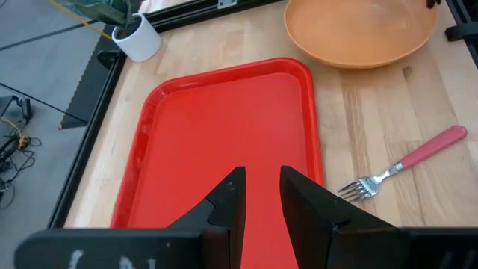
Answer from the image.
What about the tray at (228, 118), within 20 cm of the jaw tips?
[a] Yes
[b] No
[b]

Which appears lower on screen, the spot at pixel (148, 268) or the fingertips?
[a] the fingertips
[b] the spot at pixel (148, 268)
[b]

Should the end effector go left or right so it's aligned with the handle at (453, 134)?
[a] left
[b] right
[b]

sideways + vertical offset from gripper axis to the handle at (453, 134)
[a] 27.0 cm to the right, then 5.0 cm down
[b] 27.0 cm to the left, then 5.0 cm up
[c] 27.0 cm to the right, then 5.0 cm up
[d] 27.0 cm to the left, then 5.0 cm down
[a]

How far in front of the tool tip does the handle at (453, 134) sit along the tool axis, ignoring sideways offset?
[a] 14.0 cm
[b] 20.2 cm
[b]

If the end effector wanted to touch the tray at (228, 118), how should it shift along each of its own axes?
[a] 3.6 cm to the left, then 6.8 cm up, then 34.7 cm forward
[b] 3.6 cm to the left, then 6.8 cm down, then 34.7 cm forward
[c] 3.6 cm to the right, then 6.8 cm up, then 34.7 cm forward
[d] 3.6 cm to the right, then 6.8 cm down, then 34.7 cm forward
[b]

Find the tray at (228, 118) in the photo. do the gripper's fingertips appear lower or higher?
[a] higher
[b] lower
[b]

